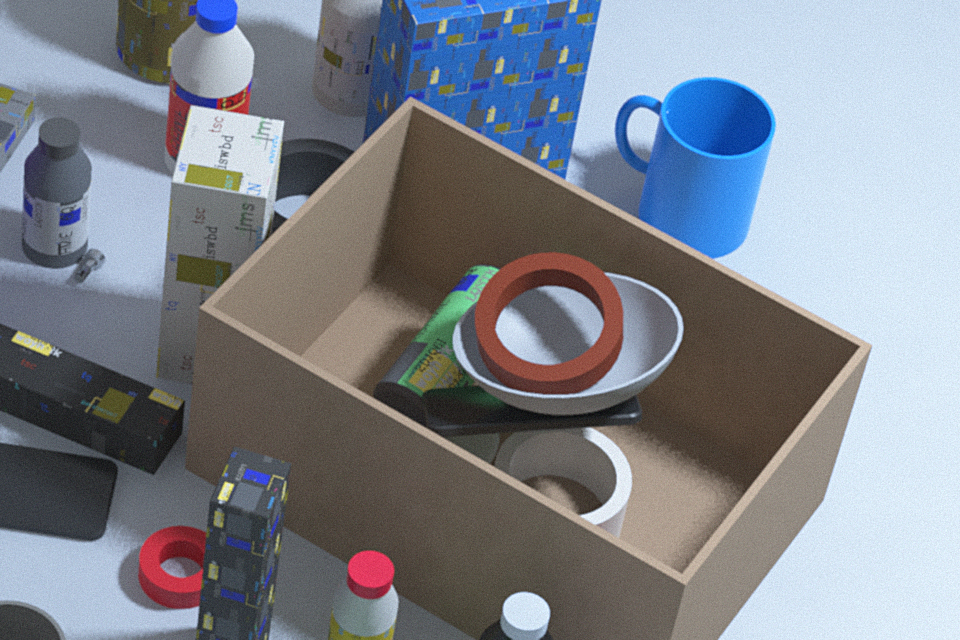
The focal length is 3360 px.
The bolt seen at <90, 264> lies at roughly 2.47 meters from the camera.
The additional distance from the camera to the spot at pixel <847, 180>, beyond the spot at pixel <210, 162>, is 0.36 meters.
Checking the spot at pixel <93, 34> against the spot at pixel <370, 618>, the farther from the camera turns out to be the spot at pixel <93, 34>.
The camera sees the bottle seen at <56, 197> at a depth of 2.43 meters.
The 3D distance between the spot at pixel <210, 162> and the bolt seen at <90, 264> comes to 0.22 meters.
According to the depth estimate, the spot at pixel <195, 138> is 2.30 meters from the camera.
